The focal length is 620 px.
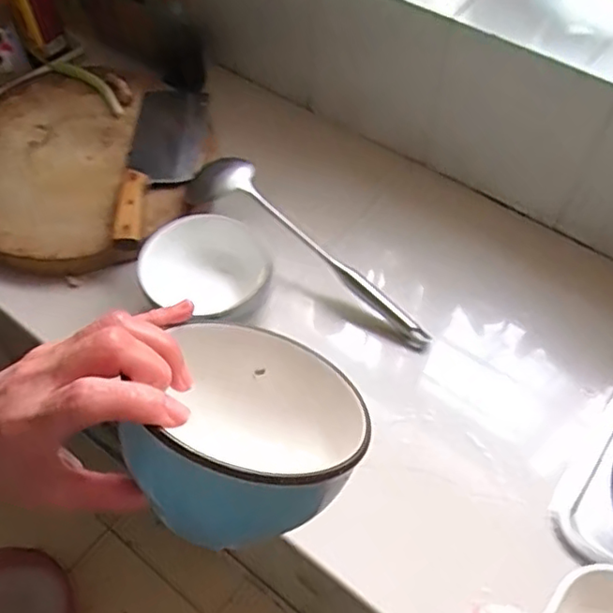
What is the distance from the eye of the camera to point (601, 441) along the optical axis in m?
0.654

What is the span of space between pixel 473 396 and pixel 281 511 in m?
1.516

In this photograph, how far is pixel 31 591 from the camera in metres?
1.229

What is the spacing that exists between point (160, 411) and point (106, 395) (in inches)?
0.87

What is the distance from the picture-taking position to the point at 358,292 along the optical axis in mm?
718

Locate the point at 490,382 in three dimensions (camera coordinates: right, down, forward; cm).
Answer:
(50.2, 20.8, 168.6)

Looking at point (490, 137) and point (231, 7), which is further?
point (231, 7)

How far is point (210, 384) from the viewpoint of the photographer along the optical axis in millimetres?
340

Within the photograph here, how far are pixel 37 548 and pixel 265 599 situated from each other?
1.584ft

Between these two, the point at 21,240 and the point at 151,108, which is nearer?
the point at 21,240

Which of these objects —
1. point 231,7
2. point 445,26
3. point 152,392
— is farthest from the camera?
point 231,7

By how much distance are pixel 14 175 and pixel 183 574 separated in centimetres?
89.2

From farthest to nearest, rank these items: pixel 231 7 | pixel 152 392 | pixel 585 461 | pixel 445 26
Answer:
pixel 231 7, pixel 445 26, pixel 585 461, pixel 152 392

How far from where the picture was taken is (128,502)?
306 mm

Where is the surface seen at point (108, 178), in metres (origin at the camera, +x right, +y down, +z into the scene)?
(-0.262, -0.169, 0.817)

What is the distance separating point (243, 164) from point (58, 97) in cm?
35.4

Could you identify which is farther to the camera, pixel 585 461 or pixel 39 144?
pixel 39 144

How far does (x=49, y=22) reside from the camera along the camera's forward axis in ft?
3.160

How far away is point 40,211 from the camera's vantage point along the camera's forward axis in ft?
2.593

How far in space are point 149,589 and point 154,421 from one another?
1211 mm

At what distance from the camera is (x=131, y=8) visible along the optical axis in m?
0.914

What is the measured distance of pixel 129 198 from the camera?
0.766m

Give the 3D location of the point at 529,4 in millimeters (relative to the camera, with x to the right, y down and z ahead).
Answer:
(274, -373, 762)
